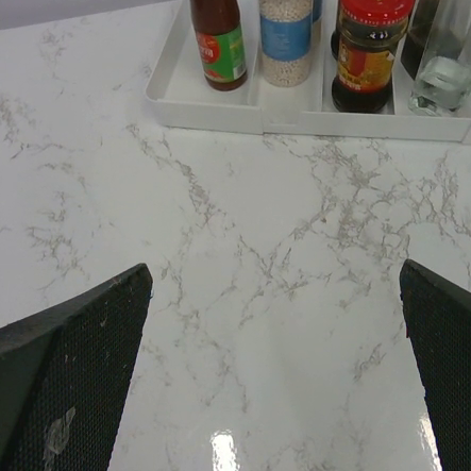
In this wrist-cam shot, is the small glare seen at [221, 441] on the left or the right side of the fingers? Answer: left
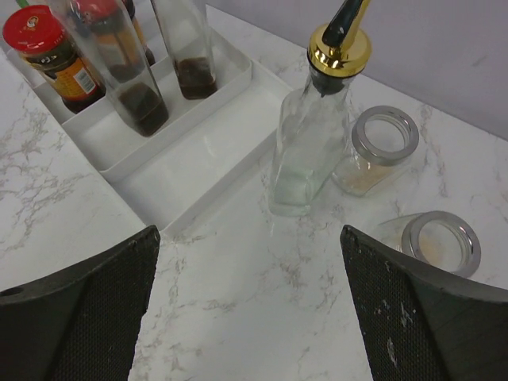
In this wrist-cam shot, is the red lid seen at [32, 31] on the left or the right side of the fingers? Answer: left
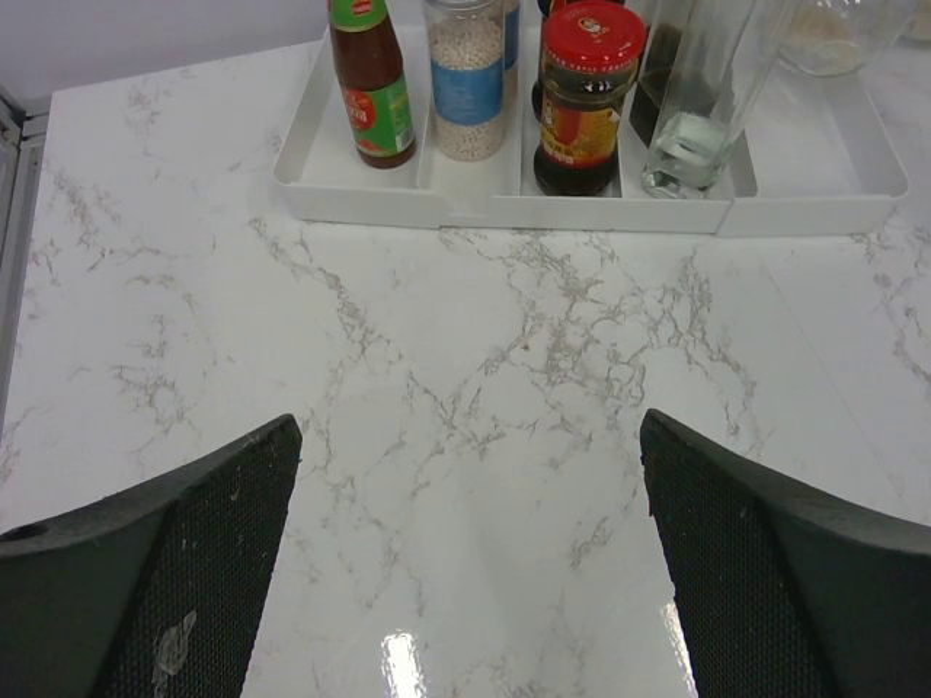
In this wrist-cam shot, is the red lid on the left or the right side of the fingers? Answer: right
